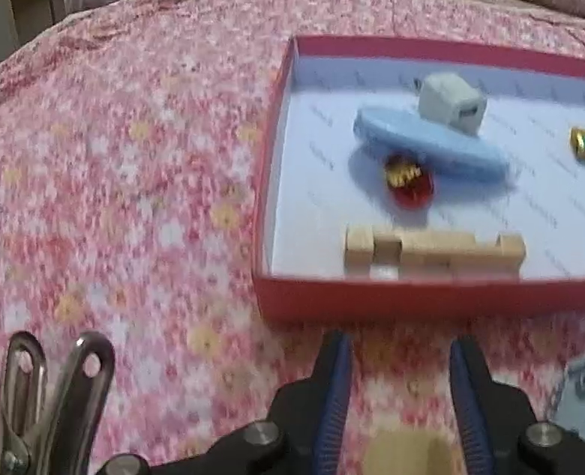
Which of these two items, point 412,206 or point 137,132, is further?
point 137,132

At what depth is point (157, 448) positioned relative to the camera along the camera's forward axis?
0.15 meters

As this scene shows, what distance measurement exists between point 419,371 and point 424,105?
0.489 feet

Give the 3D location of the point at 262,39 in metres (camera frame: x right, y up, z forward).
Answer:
(-0.032, 0.165, 0.364)

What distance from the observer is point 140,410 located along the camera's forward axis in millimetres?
156

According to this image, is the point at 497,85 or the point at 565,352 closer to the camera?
the point at 565,352

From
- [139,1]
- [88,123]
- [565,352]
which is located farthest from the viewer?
[139,1]

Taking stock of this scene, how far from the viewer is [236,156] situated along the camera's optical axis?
0.23 metres

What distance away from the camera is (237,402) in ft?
0.52

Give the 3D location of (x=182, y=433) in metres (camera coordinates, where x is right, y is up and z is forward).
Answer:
(-0.042, -0.069, 0.151)

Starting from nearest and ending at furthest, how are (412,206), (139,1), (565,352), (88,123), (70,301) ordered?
(565,352)
(70,301)
(412,206)
(88,123)
(139,1)

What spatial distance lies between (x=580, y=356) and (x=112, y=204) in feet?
0.74

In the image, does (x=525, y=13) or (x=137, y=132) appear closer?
(x=137, y=132)

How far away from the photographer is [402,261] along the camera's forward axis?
0.18 m

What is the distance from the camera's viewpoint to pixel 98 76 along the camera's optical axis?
1.027 ft

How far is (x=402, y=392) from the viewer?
0.508ft

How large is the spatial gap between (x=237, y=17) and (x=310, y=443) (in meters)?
0.43

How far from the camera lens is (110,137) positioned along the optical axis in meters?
0.25

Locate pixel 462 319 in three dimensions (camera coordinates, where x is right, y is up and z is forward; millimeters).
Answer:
(66, -33, 169)

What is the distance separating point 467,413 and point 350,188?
5.41 inches

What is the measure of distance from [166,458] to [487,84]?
0.898 feet

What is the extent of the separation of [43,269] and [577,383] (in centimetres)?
22.0

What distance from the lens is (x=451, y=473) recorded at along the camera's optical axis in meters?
0.13
